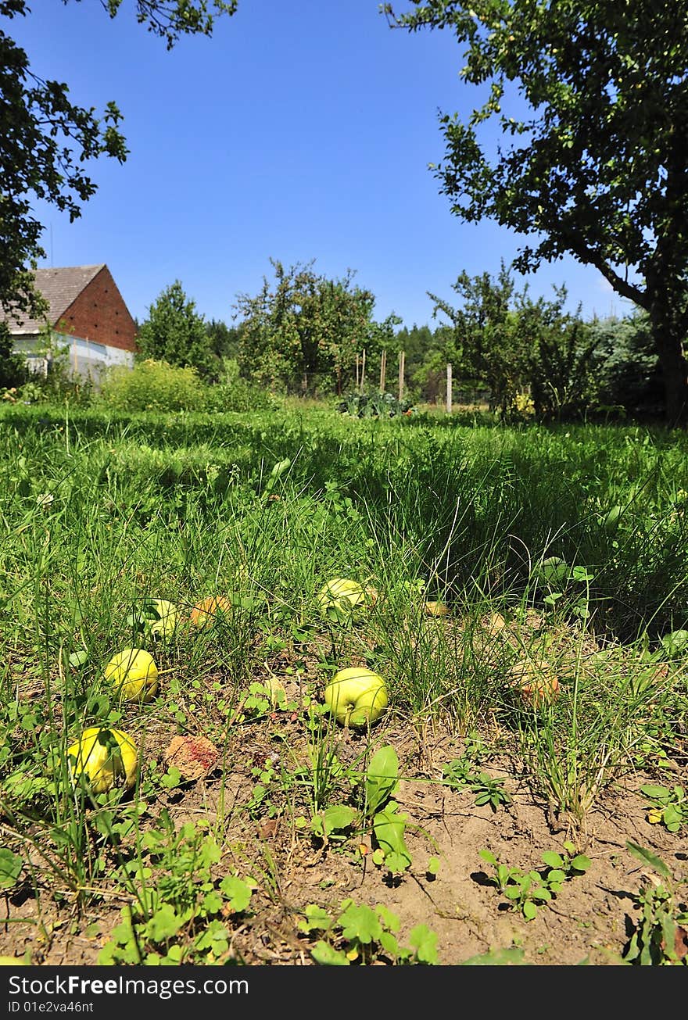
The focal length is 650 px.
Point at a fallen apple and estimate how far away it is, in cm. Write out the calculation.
Location: (104, 758)
Endpoints: (72, 743), (134, 772)
Apparent size = sqrt((134 - 72)**2 + (772 - 743)**2) = 68 px
True size ~ 6.5 cm
Distance from the camera = focal length * true size / apparent size = 650 * 6.5 / 68 = 62.1 cm
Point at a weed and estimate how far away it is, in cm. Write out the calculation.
Location: (364, 936)
Endpoints: (299, 926), (436, 949)
Apparent size = sqrt((436 - 299)**2 + (949 - 926)**2) = 139 px
True size ~ 12.1 cm
Distance from the camera = focal length * true size / apparent size = 650 * 12.1 / 139 = 56.6 cm
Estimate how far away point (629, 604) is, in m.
0.725
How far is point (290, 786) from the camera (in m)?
0.623
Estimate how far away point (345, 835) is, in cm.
60.9
